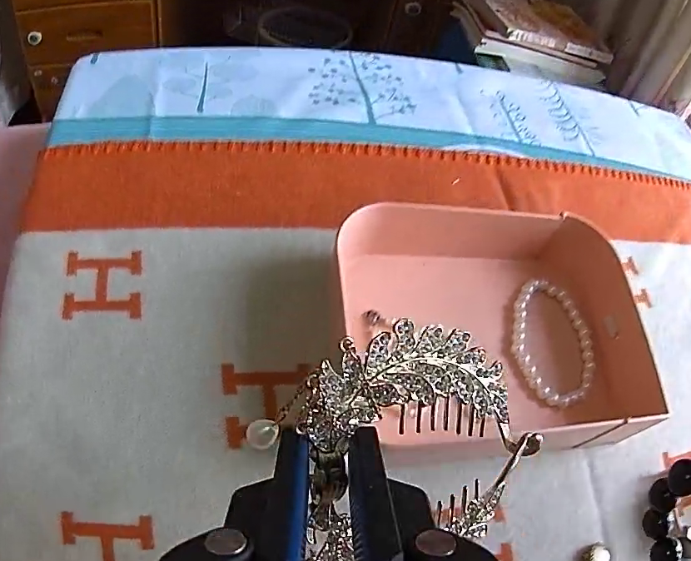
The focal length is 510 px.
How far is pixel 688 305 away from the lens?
346 millimetres

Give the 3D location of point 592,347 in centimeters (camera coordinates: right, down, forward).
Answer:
(15.6, 4.0, 29.4)

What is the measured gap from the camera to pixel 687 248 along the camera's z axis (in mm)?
383

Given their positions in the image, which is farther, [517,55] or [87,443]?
[517,55]

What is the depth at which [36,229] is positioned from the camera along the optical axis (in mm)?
275

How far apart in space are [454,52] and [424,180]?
26.44 inches

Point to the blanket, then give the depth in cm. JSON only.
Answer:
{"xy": [122, 418], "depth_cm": 23.0}

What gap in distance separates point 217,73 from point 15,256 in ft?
0.704

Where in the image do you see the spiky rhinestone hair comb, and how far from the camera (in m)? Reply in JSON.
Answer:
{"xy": [405, 372], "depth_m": 0.133}

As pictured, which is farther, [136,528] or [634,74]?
[634,74]

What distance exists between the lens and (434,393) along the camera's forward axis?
0.422 ft

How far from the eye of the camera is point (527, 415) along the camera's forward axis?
0.882 feet

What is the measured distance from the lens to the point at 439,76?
432 millimetres

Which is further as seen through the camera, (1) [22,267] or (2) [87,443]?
(1) [22,267]

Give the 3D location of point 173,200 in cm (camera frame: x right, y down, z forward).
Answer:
(-10.6, -5.1, 30.4)

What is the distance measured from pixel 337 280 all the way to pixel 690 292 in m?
0.308

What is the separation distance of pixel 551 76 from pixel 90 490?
0.905 meters

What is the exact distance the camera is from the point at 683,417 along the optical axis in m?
0.291

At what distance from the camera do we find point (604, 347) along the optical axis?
28.7cm
